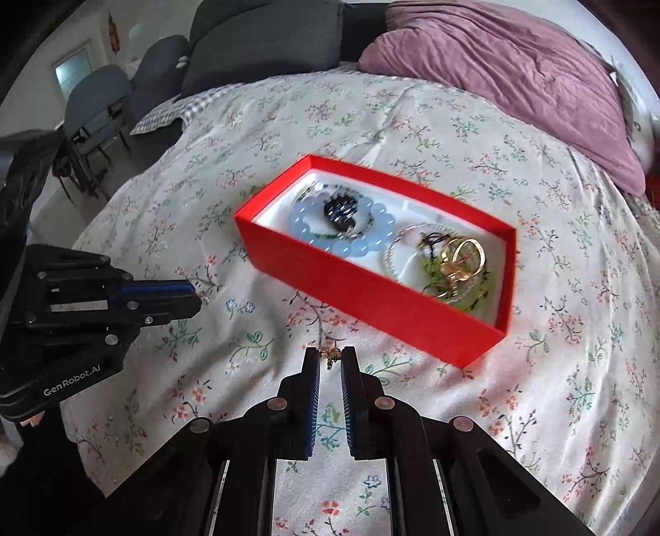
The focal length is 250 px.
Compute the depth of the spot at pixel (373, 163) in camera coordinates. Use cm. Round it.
About 27 cm.

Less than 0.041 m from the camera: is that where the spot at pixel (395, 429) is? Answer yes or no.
No.

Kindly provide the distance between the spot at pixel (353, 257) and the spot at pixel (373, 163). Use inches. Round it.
About 7 in.

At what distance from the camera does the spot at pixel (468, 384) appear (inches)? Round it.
About 6 in.

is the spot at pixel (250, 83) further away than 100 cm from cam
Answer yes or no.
No.

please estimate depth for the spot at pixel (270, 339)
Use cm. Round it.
About 17 cm.

